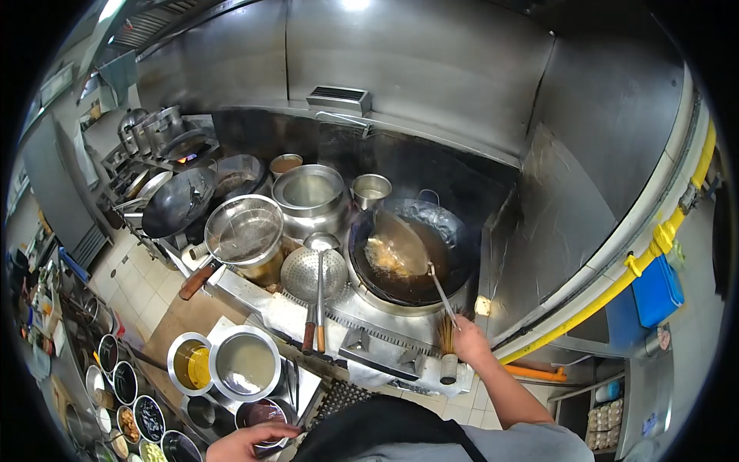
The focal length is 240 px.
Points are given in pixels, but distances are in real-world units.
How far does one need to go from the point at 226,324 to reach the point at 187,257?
0.361m

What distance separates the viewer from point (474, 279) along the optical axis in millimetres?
841

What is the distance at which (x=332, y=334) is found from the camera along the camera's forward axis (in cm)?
67.9

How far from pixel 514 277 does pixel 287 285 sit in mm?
764

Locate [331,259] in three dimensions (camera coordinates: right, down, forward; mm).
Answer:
(-139, 72, 861)

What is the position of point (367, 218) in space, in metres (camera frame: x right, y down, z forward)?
(-0.007, -0.080, 0.867)

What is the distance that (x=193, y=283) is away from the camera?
0.501 meters

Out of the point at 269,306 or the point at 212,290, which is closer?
the point at 269,306

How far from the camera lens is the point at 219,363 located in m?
0.630

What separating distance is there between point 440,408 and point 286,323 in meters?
1.101

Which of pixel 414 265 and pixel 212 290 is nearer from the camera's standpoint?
pixel 414 265

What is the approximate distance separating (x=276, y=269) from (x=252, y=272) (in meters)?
0.092

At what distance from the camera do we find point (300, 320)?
2.257ft

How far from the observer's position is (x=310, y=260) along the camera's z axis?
2.876 ft

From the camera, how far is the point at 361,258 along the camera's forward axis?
0.793m

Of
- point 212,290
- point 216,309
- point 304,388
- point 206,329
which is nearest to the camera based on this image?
point 304,388

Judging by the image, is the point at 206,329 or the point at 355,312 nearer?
the point at 355,312

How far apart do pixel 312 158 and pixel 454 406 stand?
5.323 ft

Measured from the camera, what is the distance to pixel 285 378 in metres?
0.775

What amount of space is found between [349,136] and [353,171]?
0.168 meters

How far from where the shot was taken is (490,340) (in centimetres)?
65.9

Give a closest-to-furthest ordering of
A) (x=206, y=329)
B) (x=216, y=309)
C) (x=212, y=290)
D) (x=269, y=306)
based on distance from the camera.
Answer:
(x=269, y=306) → (x=212, y=290) → (x=206, y=329) → (x=216, y=309)

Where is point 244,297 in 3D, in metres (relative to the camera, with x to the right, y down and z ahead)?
(-0.427, 0.195, 0.710)
